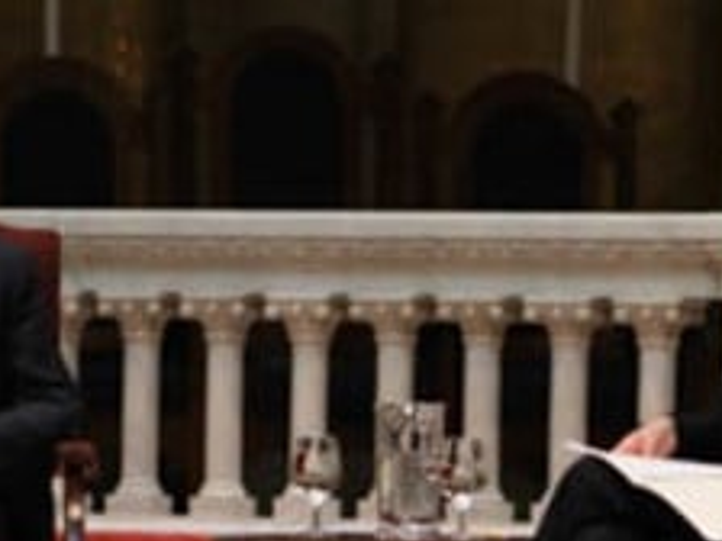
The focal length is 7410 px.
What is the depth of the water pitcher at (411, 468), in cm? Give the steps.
Opposite edges: (412, 400), (411, 535)
Real size ≈ 23.2 cm
Size in the image = √((412 - 411)² + (535 - 400)²) = 135 px
Distance from the camera = focal length × real size / size in the image = 7410 × 23.2 / 135 = 1273.4 cm
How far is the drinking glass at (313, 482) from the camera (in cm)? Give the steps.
Opposite edges: (316, 432), (316, 532)
Real size ≈ 17.4 cm
Size in the image = 532 - 432 = 100 px
Distance from the camera = focal length × real size / size in the image = 7410 × 17.4 / 100 = 1289.3 cm
